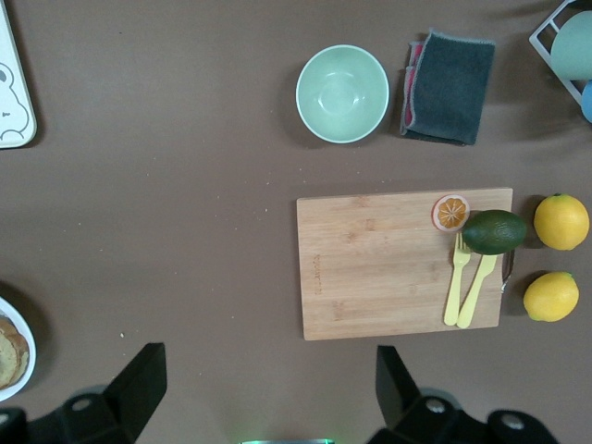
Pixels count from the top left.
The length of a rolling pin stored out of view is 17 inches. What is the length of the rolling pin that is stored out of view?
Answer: The rolling pin is 17 inches long.
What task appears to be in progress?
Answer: No definite action is visible, but the robot appears to be positioned to handle food and kitchen items.
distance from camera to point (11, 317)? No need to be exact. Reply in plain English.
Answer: 552 millimetres from the camera.
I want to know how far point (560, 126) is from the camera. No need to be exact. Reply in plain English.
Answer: About 531 millimetres.
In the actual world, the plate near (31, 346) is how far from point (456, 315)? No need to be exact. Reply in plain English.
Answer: Roughly 683 millimetres.
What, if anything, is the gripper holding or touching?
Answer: The gripper is open and does not appear to be holding anything.
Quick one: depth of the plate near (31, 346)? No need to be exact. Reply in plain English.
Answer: 560 millimetres or so.
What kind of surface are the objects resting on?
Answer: The objects are resting on a plain, greyish-brown tabletop.
